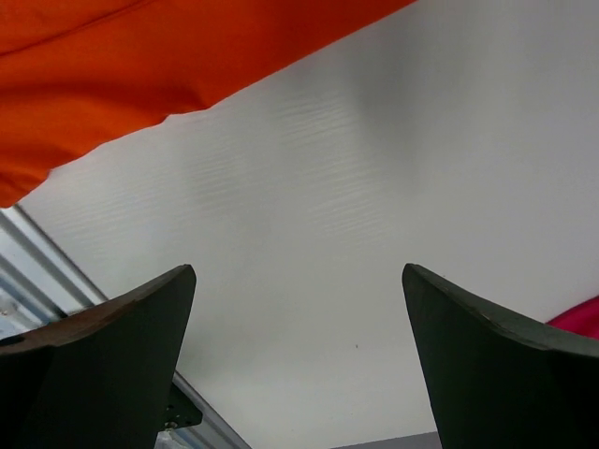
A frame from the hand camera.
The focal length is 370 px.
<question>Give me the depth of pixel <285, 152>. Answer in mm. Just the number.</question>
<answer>222</answer>
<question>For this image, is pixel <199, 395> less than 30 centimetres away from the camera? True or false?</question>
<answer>False</answer>
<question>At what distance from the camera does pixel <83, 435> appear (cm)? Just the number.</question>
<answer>7.7</answer>
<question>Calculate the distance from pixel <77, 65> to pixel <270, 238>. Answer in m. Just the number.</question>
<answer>0.150</answer>
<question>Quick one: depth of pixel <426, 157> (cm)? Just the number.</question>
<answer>22.6</answer>
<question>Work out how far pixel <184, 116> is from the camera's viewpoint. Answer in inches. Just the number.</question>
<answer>8.1</answer>
